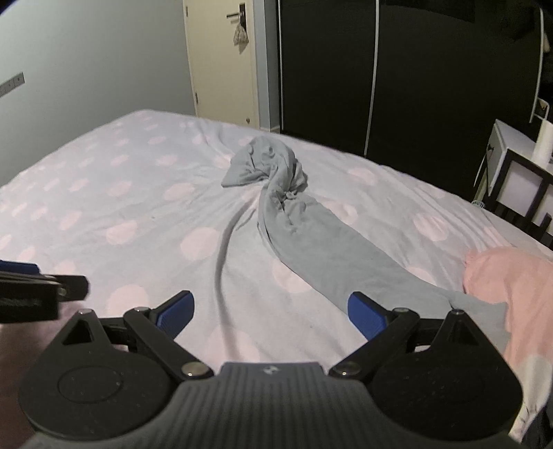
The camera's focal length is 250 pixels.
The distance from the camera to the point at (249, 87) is 1.761 meters.
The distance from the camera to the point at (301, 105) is 1.632 meters.
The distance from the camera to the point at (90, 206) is 0.494 meters.
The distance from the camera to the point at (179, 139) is 0.739 meters.
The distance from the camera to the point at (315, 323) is 0.285 meters.
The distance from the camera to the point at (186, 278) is 0.338 meters.
